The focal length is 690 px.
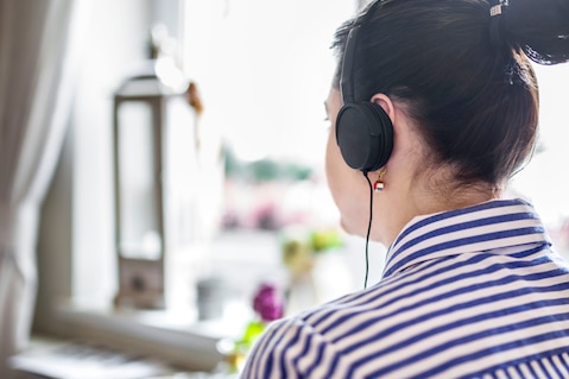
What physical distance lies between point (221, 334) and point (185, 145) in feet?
1.74

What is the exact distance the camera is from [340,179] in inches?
34.8

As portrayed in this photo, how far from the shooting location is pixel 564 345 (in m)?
0.65

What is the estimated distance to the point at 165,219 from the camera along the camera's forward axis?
1.83 meters

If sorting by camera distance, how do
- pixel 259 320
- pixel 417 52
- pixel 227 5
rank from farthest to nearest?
pixel 227 5 > pixel 259 320 > pixel 417 52

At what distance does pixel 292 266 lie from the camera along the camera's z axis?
158 cm

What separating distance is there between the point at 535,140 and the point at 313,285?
34.0 inches

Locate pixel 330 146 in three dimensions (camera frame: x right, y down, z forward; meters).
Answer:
(0.06, -0.06, 0.89)

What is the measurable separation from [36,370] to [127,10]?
1.06 meters

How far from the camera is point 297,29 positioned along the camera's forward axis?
1822 millimetres

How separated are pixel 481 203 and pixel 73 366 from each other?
1.33 meters

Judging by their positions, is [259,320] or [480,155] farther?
[259,320]

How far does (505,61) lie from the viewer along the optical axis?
2.32 ft

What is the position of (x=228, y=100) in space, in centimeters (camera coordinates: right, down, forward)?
(-15, -25, 190)

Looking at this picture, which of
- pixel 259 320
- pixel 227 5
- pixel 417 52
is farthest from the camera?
pixel 227 5

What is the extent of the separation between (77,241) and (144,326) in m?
0.37

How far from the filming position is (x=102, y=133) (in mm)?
2083

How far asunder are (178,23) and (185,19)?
67 mm

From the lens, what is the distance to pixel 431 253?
2.26 feet

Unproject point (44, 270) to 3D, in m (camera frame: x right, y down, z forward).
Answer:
(-0.74, 0.25, 2.15)

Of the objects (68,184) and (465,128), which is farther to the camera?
(68,184)

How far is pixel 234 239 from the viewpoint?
223 centimetres

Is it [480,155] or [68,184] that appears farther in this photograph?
[68,184]
